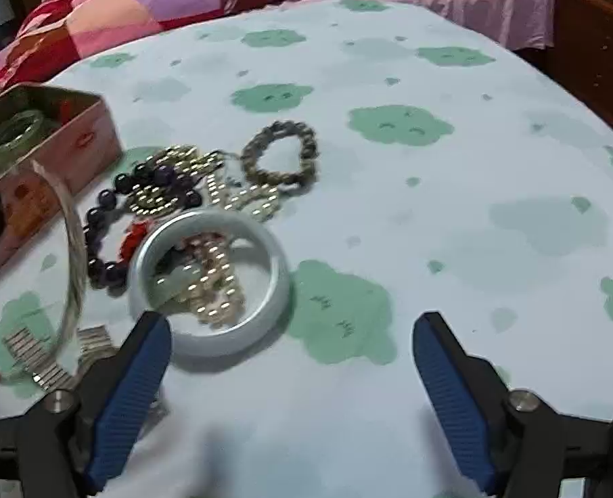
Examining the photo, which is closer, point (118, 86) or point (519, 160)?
point (519, 160)

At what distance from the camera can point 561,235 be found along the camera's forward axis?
18.3cm

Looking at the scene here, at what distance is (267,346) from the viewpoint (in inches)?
6.75

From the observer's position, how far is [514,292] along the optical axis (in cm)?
16.9

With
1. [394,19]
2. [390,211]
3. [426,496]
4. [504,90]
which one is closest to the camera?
[426,496]

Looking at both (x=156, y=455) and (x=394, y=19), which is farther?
(x=394, y=19)

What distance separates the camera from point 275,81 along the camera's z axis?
32.6 centimetres

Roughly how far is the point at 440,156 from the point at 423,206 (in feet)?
0.148

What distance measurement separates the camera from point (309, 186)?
0.780ft

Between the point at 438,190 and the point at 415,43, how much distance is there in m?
0.205

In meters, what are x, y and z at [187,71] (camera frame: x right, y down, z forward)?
(-0.115, -0.171, 0.364)

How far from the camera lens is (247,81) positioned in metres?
0.335

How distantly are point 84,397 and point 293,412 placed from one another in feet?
0.290

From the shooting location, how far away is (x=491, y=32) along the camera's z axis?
1.125 metres

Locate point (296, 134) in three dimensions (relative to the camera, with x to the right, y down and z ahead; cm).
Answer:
(-0.6, -7.7, 27.2)

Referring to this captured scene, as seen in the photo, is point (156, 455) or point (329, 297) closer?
point (156, 455)

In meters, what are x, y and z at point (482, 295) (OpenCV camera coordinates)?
(0.078, 0.022, 0.172)

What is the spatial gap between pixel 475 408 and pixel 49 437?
0.276 ft

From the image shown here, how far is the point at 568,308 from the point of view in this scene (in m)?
0.156

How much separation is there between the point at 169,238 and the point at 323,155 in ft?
0.371

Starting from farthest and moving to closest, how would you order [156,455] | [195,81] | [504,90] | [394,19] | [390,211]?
[394,19], [195,81], [504,90], [390,211], [156,455]

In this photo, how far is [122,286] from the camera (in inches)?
7.97

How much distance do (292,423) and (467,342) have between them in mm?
76
